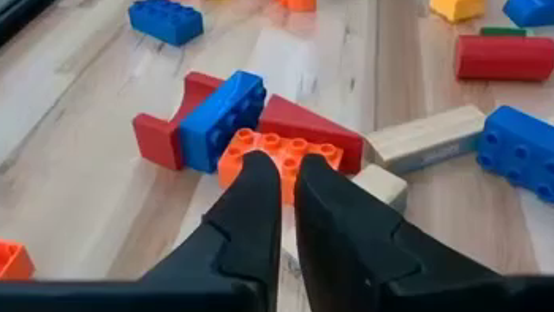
Measuring distance in pixels from the image's bottom edge, which of the red cylinder at pixel (510, 57) or the red block at pixel (288, 119) is farther?
the red cylinder
Which direction, right or left, is a sideways-moving arm going if it passes over the red block at pixel (288, 119) before the long blue block at pixel (553, 163)?
right
Which way should the red cylinder at pixel (510, 57) slide to get farther from the centre of the photo, left or right?
right
If the robot clears objects from right to left in the image, which does it pick first, the red cylinder at pixel (510, 57) or the red block at pixel (288, 119)?
the red cylinder
